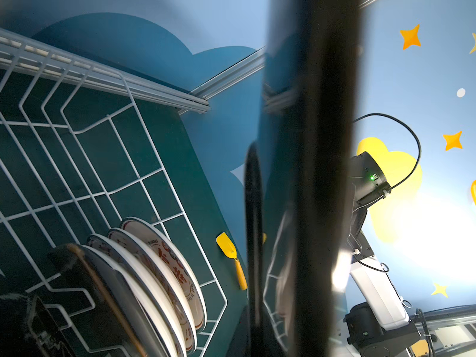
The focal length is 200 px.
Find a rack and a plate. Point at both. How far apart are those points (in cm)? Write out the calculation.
Rack: pixel (50, 66), depth ≈ 25.4 cm
Plate: pixel (133, 225), depth ≈ 27.1 cm
Difference in the image plane ≈ 21.3 cm
Depth difference = 27.1 - 25.4 = 1.7 cm
Total distance = √(difference in the image plane² + depth difference²) = √(21.3² + 1.7²) = 21.4 cm
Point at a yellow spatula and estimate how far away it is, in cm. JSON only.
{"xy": [225, 243], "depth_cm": 67.3}
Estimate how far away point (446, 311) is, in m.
0.718
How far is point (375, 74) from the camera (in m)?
0.590
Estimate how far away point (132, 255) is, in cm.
22.9
